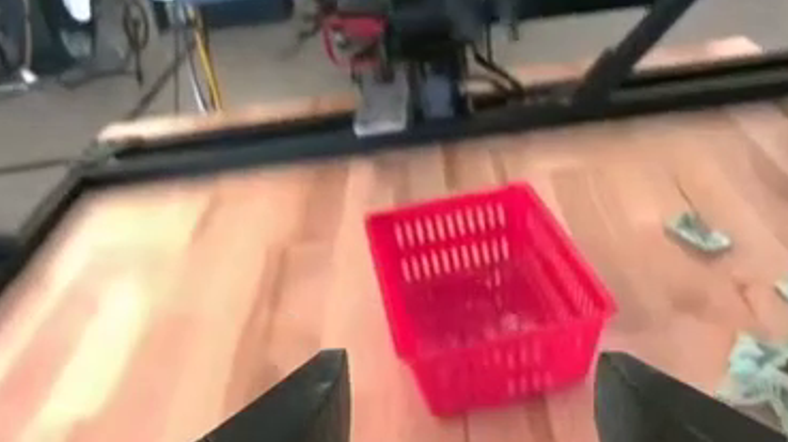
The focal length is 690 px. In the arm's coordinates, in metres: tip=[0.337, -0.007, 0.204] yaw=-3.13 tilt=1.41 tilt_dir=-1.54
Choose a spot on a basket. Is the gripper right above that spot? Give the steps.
Basket: at (483, 297)
Spot straight below the gripper: below the picture
Offset right in the picture ≈ 0.014 m
Offset up in the picture ≈ 0.298 m
Picture right, in the arm's axes = (cos(yaw), sin(yaw)) = (cos(-3.13), sin(-3.13)) = (-1.000, -0.012)
Picture up, in the arm's axes = (-sin(yaw), cos(yaw)) = (0.012, -1.000)
Move = offset right × picture right + offset up × picture up = 0.014 × (-1.000, -0.012) + 0.298 × (0.012, -1.000) = (-0.010, -0.298) m
Target = tip + move = (0.337, -0.007) + (-0.010, -0.298) = (0.327, -0.305) m
Distance to move = √((-0.010)² + (-0.298)²) = 0.298 m
Lined up (within 0.02 m)? 0.298 ≥ 0.02, so no
